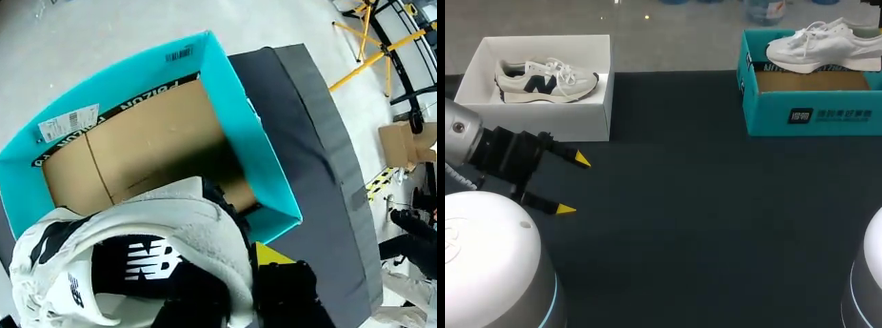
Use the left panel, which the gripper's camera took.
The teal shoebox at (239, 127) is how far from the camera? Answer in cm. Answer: It's about 29 centimetres away.
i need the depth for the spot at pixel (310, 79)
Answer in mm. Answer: Roughly 422 millimetres from the viewpoint.
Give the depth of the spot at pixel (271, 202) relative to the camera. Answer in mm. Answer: Looks like 299 millimetres.
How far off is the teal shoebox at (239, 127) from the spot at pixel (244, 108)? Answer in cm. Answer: Roughly 5 centimetres.
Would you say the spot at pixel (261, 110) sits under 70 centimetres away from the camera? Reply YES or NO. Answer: YES
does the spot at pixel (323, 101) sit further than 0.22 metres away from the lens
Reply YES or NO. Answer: YES
